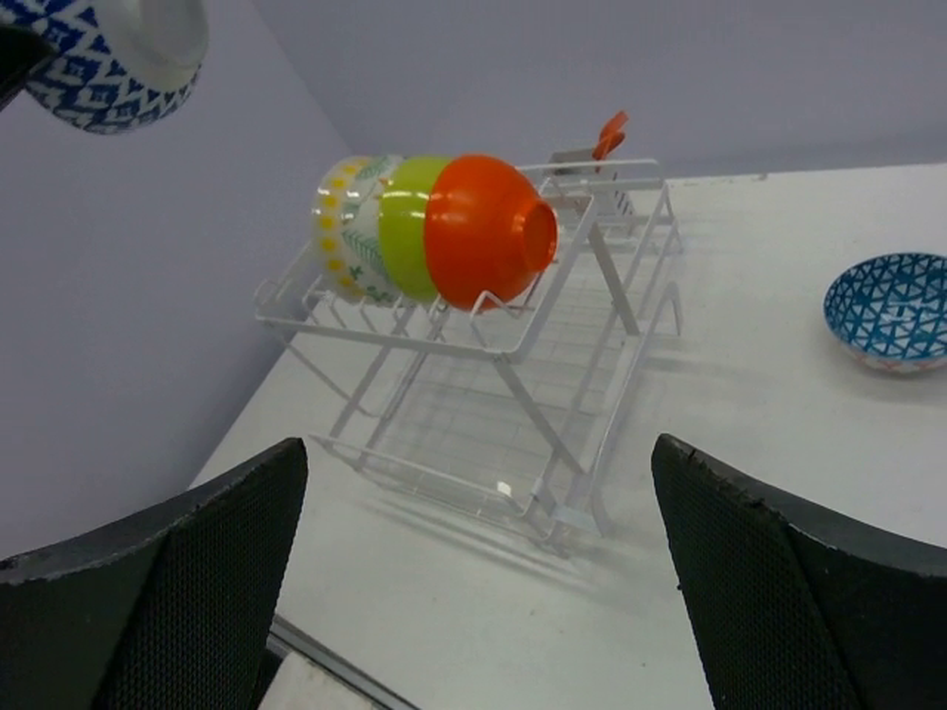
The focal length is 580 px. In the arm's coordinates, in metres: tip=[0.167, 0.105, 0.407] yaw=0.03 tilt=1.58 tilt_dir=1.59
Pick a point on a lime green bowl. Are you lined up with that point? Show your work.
Lime green bowl: pixel (409, 188)
Going straight down, the gripper lands at: (724, 703)
Error right in the image ~ -0.088 m
Error up in the image ~ 0.264 m
Image right, in the arm's axes = (cos(yaw), sin(yaw)) = (cos(0.03), sin(0.03)) = (1.000, 0.030)
Image up, in the arm's axes = (-sin(yaw), cos(yaw)) = (-0.030, 1.000)
Move = error right * image right + error up * image up = -0.088 * (1.000, 0.030) + 0.264 * (-0.030, 1.000) = (-0.096, 0.261) m
New position = tip + move = (0.167, 0.105) + (-0.096, 0.261) = (0.071, 0.366) m
Length of the move = sqrt((-0.096)**2 + 0.261**2) = 0.278 m
Lined up (within 0.02 m)? 0.278 >= 0.02, so no
